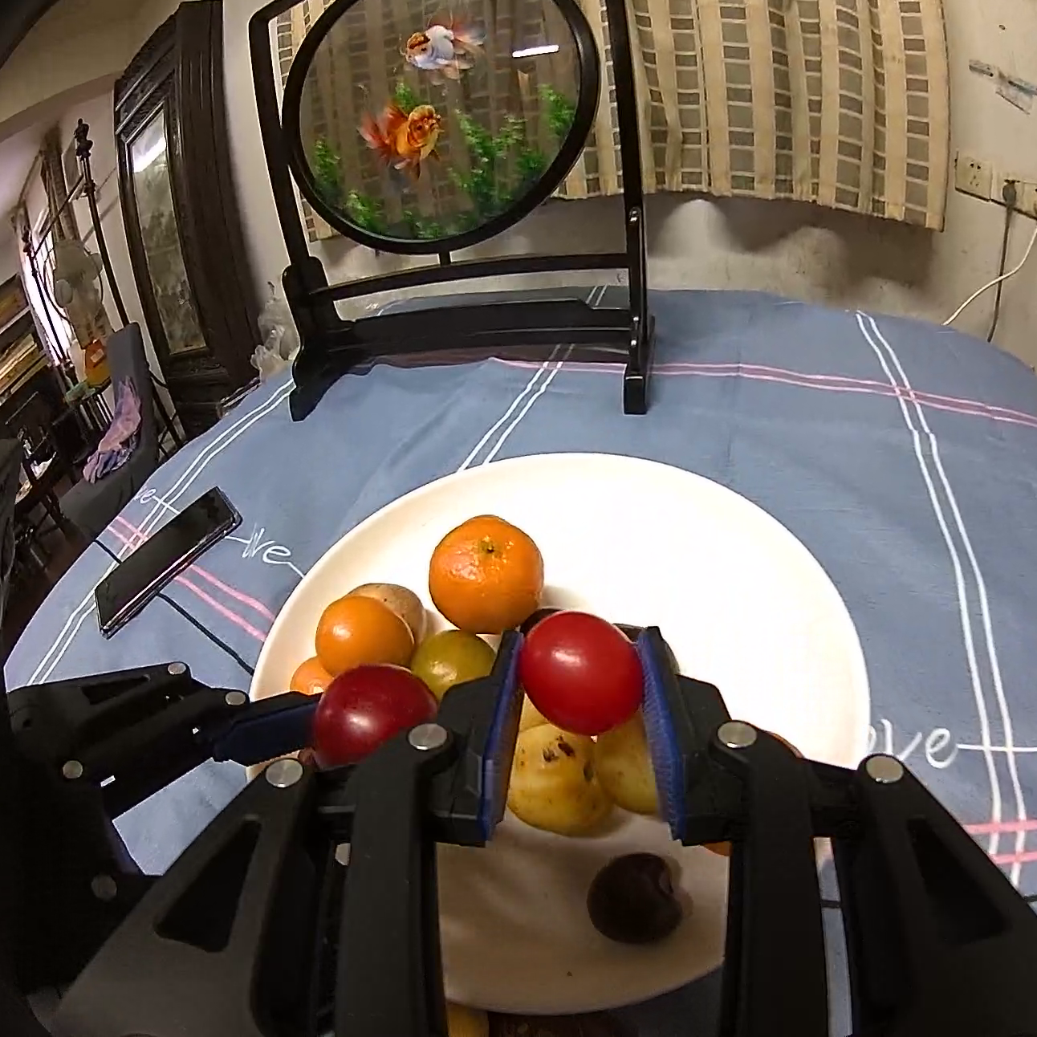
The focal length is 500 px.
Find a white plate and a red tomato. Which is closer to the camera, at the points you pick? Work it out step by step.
White plate: at (641, 542), depth ≈ 24.5 cm
Red tomato: at (579, 668), depth ≈ 10.2 cm
Depths: 10.2 < 24.5
Closer: red tomato
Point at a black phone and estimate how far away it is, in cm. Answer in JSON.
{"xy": [196, 527], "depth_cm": 30.4}
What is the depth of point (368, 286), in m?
0.41
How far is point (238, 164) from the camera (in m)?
0.92
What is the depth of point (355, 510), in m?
0.30
